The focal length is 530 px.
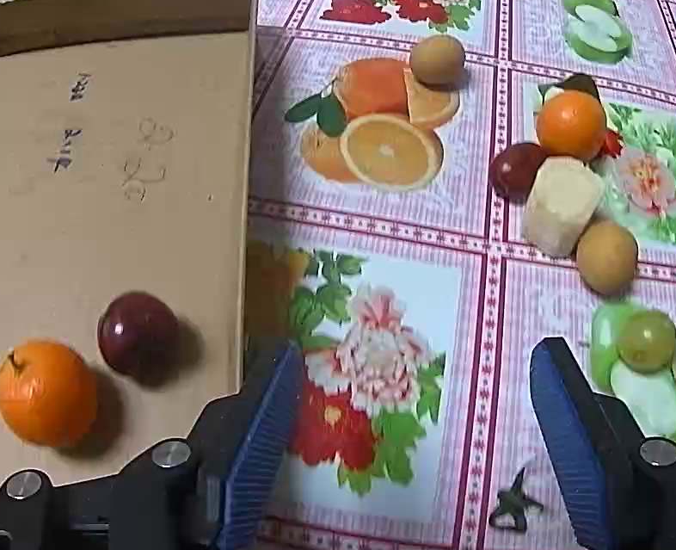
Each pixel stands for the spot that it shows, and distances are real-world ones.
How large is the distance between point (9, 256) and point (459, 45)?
0.236m

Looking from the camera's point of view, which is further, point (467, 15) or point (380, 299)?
point (467, 15)

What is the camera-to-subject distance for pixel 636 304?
7.56 inches

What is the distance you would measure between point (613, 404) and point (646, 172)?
0.188 m

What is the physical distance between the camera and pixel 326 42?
0.902 feet

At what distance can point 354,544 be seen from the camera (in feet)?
0.508

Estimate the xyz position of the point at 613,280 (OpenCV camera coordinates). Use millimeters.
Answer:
(104, 4, 182)

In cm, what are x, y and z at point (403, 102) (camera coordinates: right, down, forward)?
(3.1, -8.4, 25.0)

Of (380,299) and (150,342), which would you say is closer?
(150,342)

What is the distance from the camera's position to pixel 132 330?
0.539 feet

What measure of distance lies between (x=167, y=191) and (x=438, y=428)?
145mm

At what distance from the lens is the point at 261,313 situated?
197mm

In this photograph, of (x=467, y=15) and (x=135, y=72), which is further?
(x=467, y=15)

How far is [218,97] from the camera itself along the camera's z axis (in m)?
0.251

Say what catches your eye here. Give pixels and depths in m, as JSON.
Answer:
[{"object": "tangerine", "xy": [46, 393], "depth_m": 0.145}, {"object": "shallow cardboard tray", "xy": [114, 19], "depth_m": 0.266}]

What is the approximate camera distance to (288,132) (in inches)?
9.51

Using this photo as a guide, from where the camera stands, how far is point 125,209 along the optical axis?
0.702ft

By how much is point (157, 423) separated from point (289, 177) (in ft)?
0.383
